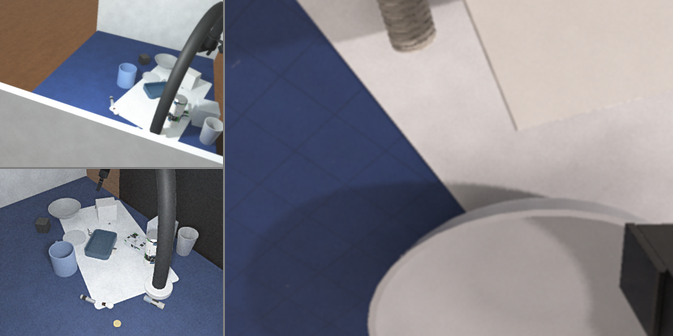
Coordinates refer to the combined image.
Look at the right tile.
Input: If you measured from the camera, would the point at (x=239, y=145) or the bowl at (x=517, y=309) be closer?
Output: point at (x=239, y=145)
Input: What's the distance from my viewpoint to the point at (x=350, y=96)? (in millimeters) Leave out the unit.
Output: 304
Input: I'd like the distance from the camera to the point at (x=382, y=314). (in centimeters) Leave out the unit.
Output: 33.5
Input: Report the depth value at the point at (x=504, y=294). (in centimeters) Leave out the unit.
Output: 36.7
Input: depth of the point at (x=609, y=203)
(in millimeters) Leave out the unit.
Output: 333
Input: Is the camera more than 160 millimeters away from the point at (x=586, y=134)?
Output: yes
